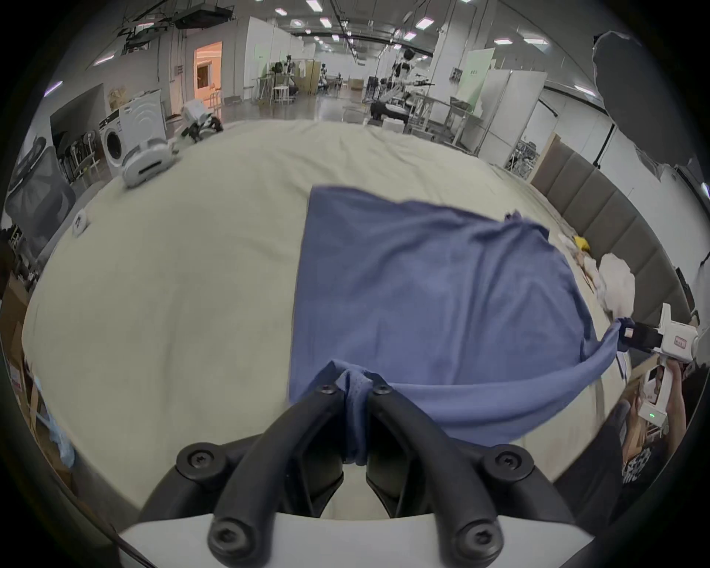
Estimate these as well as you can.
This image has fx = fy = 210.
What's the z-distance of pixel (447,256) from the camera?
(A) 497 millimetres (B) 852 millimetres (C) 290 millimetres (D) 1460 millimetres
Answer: (C)
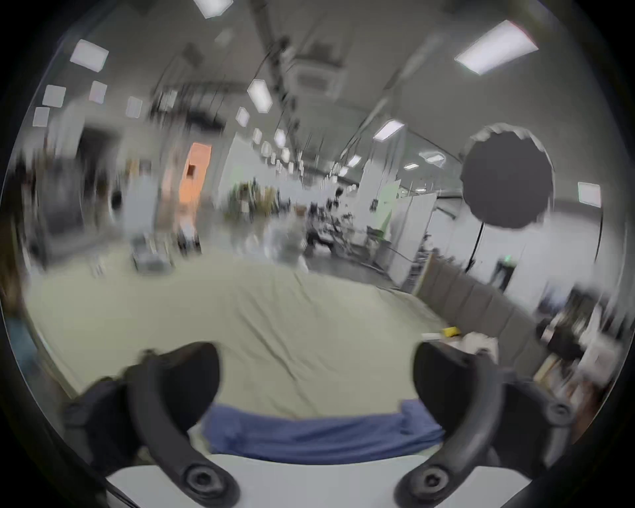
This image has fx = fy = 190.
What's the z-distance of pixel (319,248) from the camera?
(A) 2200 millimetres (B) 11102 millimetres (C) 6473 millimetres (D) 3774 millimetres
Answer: (D)
